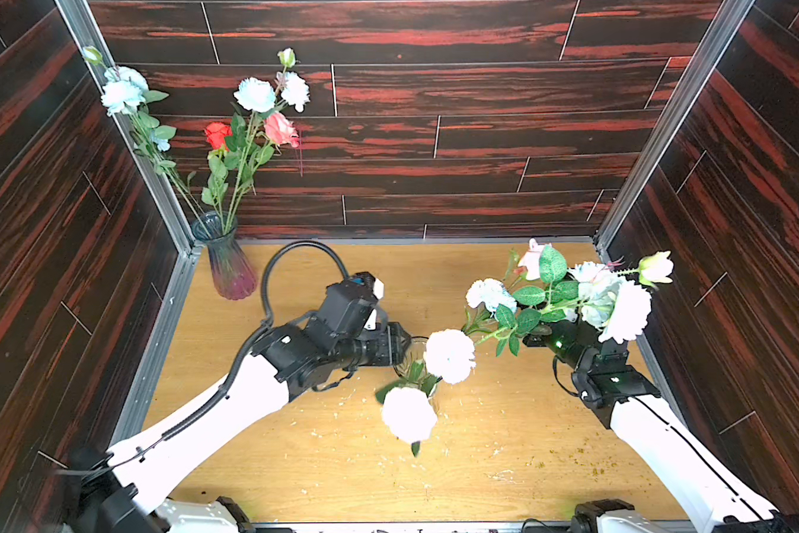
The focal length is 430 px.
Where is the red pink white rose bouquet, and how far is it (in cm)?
(260, 124), 85.8 cm
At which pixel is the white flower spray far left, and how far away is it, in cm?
(124, 90), 80.7 cm
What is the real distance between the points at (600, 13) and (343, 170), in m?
0.60
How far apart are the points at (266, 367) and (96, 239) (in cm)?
59.6
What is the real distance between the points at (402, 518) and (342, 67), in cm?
86.9
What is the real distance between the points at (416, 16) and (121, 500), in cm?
85.1
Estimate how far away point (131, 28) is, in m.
0.82
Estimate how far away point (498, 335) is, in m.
0.65
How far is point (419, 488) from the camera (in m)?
0.82
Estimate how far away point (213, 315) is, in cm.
110.0
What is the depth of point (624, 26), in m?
0.82
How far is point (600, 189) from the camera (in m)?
1.13
